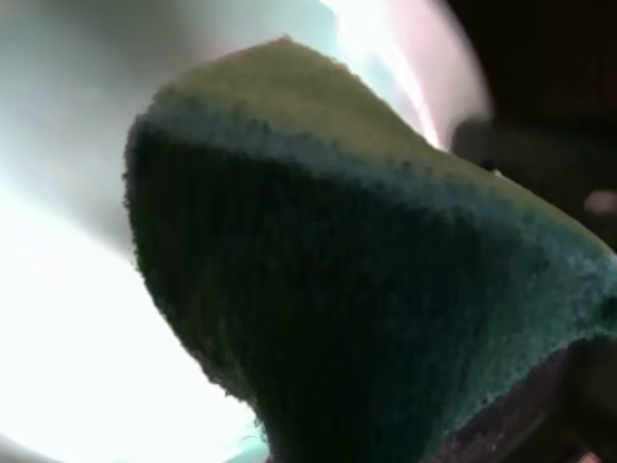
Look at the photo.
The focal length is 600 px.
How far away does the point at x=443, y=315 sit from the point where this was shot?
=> 0.078 meters
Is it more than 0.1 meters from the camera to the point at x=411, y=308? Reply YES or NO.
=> NO
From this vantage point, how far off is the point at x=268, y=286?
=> 0.081 meters
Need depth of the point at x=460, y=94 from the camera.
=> 0.204 meters
